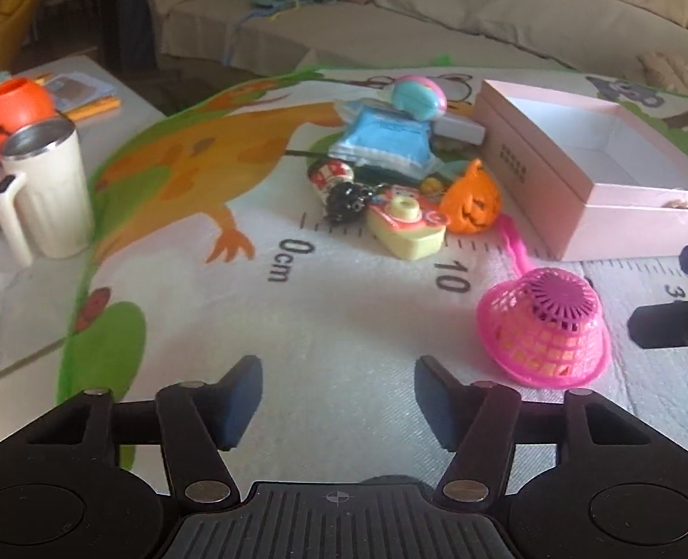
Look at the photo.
How far apart are the spot at x=284, y=348 and the spot at x=298, y=171 in real space, point to point (inches)? Return JSON. Answer: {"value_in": 7.0}
How far apart are the spot at x=620, y=180 and the spot at x=525, y=428 in real space, point to point (inches)? Return JSON. Answer: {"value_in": 17.0}
How far apart are the spot at x=443, y=453 and the spot at x=463, y=223 in real space, point to point (inches)? Return JSON. Answer: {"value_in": 6.4}
quick q: the spot at x=403, y=170 under 5.4 inches from the cam? Return JSON. Answer: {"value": false}
Which is further off, the spot at x=525, y=428 or the spot at x=443, y=453? Return JSON. Answer: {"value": "spot at x=443, y=453"}
